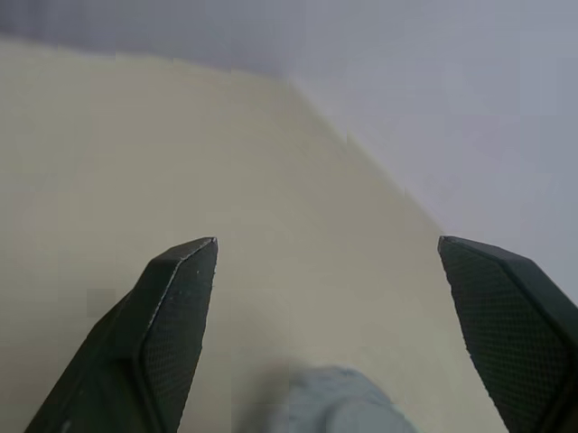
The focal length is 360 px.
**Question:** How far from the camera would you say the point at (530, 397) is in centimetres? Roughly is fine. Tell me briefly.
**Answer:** The point at (530, 397) is at a depth of 7 centimeters.

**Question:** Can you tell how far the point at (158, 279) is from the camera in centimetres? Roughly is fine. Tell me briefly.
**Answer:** The point at (158, 279) sits 7 centimeters from the camera.

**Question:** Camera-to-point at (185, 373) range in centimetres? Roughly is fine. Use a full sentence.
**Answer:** The z-distance from the camera to the point at (185, 373) is 8 centimeters.

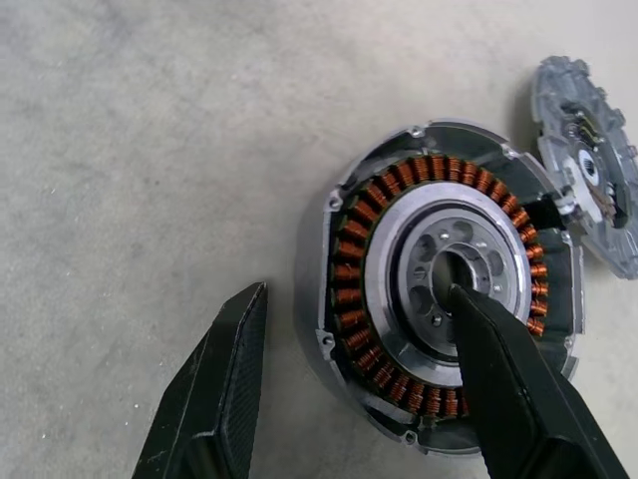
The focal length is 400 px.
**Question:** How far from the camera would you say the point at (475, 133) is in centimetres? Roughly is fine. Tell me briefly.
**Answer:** The point at (475, 133) is at a depth of 12 centimeters.

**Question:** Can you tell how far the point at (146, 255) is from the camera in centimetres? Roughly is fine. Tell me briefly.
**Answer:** The point at (146, 255) sits 10 centimeters from the camera.

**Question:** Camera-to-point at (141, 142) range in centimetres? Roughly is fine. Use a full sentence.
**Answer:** The z-distance from the camera to the point at (141, 142) is 10 centimeters.

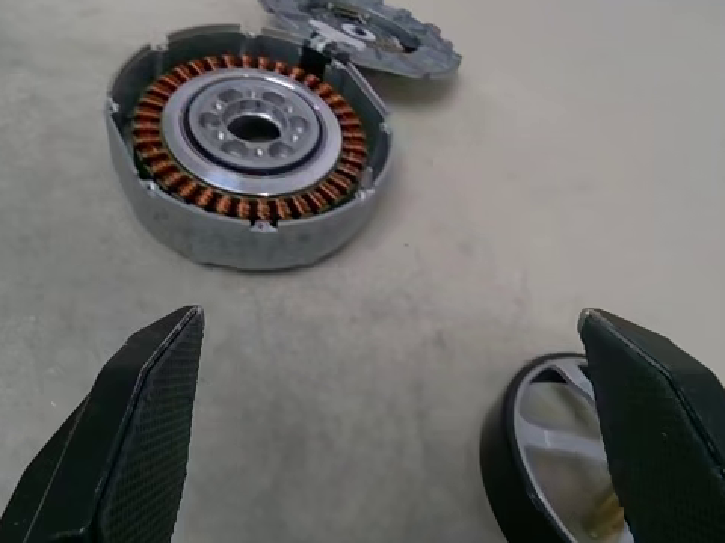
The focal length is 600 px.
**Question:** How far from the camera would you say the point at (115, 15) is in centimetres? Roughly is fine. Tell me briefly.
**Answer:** The point at (115, 15) is at a depth of 23 centimeters.

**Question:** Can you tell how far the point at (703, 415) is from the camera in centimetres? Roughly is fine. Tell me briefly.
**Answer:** The point at (703, 415) sits 8 centimeters from the camera.

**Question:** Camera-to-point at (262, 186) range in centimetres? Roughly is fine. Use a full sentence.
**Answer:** The z-distance from the camera to the point at (262, 186) is 18 centimeters.

